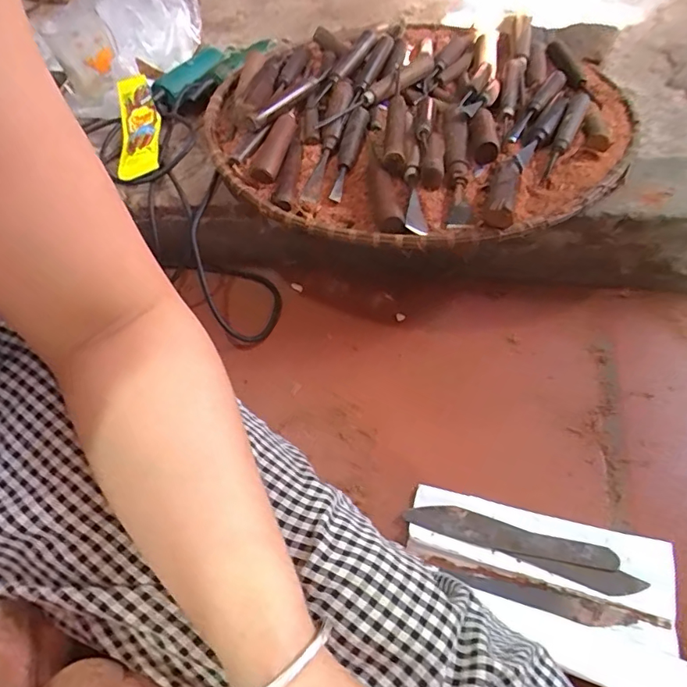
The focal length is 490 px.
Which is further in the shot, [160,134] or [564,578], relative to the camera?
[160,134]

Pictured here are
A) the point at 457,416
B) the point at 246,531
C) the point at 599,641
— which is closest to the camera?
the point at 246,531

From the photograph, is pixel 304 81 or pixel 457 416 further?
pixel 304 81

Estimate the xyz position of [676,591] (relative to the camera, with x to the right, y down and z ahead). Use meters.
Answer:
(0.264, 0.196, 0.386)

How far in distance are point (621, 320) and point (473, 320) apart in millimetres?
161

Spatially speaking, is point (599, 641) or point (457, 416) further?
point (457, 416)

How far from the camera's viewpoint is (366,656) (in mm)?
234

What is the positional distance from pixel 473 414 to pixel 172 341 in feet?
1.070

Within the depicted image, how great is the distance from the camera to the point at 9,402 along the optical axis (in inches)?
11.08

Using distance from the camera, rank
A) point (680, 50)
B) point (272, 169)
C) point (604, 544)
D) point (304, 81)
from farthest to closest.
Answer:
1. point (680, 50)
2. point (304, 81)
3. point (272, 169)
4. point (604, 544)

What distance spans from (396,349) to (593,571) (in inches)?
10.73

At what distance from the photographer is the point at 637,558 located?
400 mm

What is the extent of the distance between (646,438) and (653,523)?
3.27 inches

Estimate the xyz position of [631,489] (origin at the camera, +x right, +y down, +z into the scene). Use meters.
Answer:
(0.258, 0.131, 0.436)

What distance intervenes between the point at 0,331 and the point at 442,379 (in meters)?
0.385

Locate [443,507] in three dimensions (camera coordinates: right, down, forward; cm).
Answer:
(8.9, 14.6, 43.4)

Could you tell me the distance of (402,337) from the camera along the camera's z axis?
55.3 cm

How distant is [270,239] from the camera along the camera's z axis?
577 millimetres

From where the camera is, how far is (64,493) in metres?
0.256

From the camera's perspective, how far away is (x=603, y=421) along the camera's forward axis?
0.477m

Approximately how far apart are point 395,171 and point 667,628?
0.468 metres

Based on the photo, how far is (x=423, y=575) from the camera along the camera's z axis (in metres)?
0.259

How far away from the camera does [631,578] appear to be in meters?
0.391
